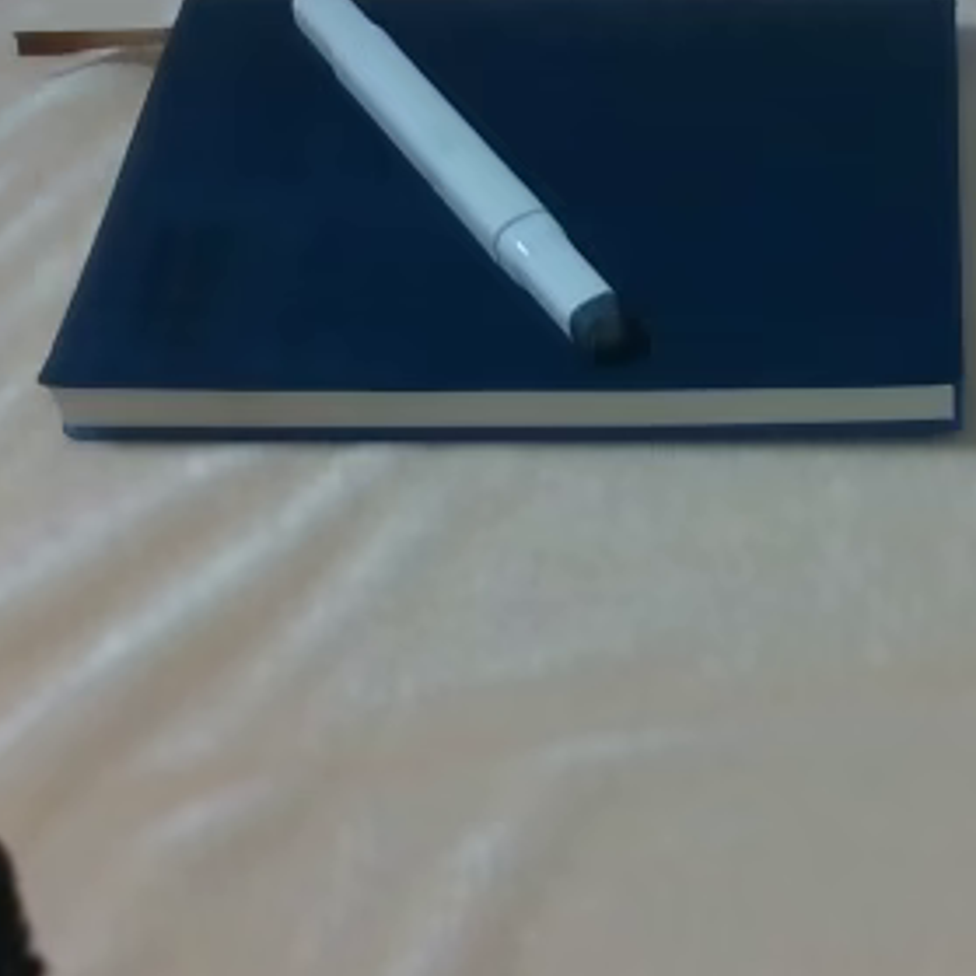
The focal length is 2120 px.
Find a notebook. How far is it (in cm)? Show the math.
Position in the image: (743, 148)
Edges: (105, 213), (955, 209)
Apparent size = √((955 - 105)² + (213 - 209)²) = 850 px
True size ≈ 20.8 cm
Depth = focal length · true size / apparent size = 2120 · 20.8 / 850 = 51.9 cm
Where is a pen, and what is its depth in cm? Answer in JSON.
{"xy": [449, 152], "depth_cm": 52.3}
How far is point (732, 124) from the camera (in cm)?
54.1
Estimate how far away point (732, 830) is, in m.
0.417
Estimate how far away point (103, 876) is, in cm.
41.5
